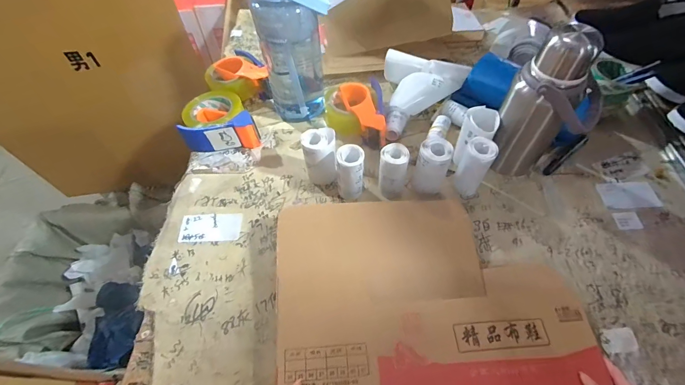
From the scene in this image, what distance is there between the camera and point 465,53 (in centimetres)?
81.3

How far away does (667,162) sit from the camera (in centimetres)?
61.7

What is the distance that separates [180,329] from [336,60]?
62.9 centimetres

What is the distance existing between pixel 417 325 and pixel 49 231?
37.98 inches

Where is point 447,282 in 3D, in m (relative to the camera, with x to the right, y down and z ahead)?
(0.148, 0.126, 0.451)

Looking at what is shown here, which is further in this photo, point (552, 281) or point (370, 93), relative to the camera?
point (370, 93)

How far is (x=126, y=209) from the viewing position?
83.3 cm

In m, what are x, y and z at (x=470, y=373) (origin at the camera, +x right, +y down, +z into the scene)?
(0.154, 0.218, 0.386)

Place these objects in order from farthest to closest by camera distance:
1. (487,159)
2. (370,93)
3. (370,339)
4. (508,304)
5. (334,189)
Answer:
(370,93)
(334,189)
(487,159)
(508,304)
(370,339)

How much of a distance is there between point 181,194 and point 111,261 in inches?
18.62

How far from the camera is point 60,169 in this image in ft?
2.885

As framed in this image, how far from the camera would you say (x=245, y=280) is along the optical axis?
0.491 metres

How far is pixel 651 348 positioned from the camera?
1.475 ft

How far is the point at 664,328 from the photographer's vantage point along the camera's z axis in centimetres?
46.0

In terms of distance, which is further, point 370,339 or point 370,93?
point 370,93

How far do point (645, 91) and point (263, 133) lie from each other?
2.681ft

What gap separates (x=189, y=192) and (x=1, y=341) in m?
0.568

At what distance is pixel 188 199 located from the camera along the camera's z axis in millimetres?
578

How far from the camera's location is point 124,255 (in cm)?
88.4

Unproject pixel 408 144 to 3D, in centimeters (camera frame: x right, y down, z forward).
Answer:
(13.2, -9.5, 63.9)

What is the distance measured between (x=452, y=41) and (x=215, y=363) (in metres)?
0.833

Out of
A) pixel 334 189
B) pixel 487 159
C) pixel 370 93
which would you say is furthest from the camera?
pixel 370 93

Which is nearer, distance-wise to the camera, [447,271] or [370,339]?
[370,339]
